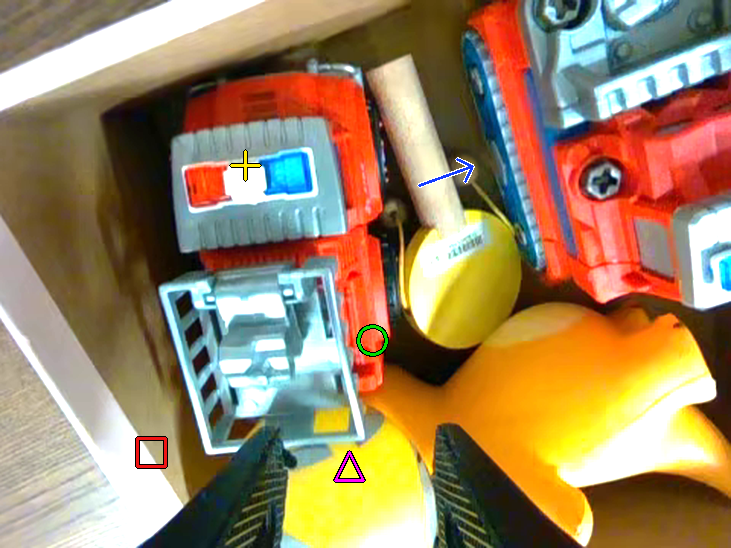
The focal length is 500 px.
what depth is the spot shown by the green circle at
The range from the camera to the spot shown by the green circle is 130mm.
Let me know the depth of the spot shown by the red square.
From the viewpoint of this photo, the spot shown by the red square is 118mm away.
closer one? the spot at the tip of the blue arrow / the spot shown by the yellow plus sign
Weighing the spot at the tip of the blue arrow against the spot shown by the yellow plus sign for camera distance, the nearer is the spot shown by the yellow plus sign.
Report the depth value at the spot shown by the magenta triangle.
The spot shown by the magenta triangle is at a depth of 127mm.
